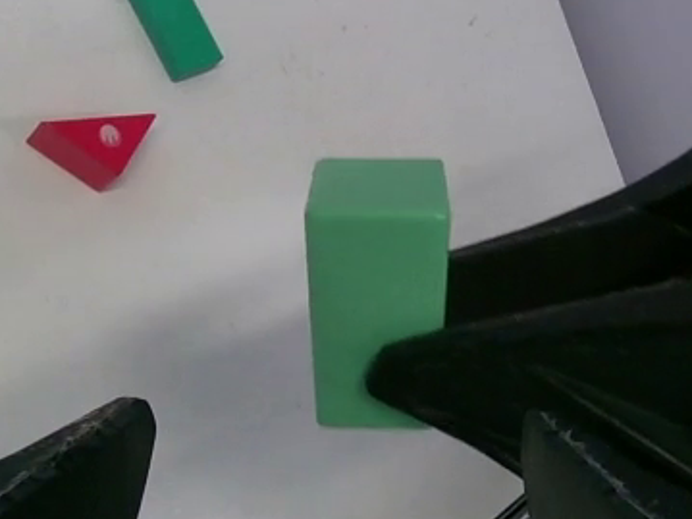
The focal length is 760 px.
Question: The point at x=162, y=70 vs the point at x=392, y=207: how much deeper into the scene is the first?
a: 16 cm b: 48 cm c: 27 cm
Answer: c

